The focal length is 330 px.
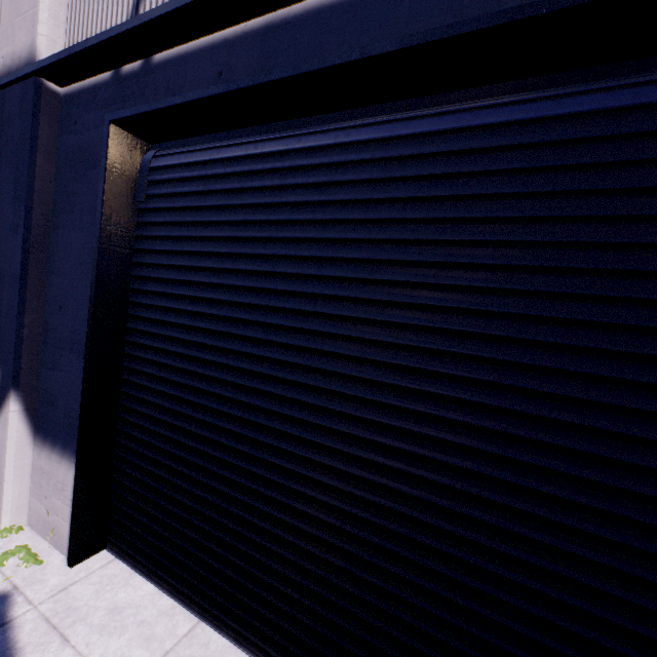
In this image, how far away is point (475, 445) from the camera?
1.96m

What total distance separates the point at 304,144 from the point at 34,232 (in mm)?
3123

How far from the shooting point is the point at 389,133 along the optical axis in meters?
2.21

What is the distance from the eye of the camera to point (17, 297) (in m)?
3.49

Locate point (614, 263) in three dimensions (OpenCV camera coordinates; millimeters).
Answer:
(1457, -332, 1674)

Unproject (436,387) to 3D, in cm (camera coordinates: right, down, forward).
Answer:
(68, 37, 206)

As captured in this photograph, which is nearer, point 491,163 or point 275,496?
point 491,163

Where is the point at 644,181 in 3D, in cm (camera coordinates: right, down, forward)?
(156, -73, 162)

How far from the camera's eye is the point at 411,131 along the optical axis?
84.6 inches

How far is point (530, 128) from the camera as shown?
1.84 m

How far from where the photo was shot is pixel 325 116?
99.4 inches

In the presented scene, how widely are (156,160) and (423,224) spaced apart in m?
2.80

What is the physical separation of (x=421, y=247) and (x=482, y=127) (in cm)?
76

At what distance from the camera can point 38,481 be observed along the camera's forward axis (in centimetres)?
368

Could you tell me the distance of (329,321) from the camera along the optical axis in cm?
240

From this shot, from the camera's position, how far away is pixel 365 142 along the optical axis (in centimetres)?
228

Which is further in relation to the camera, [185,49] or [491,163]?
[185,49]

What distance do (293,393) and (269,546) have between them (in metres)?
1.25

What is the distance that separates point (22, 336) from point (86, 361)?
3.35ft

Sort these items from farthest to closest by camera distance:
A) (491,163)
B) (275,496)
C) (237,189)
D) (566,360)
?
(237,189), (275,496), (491,163), (566,360)

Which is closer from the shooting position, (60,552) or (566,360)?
(566,360)

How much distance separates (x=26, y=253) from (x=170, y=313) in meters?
1.83

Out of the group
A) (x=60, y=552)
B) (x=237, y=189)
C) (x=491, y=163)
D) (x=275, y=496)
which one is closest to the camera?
(x=491, y=163)
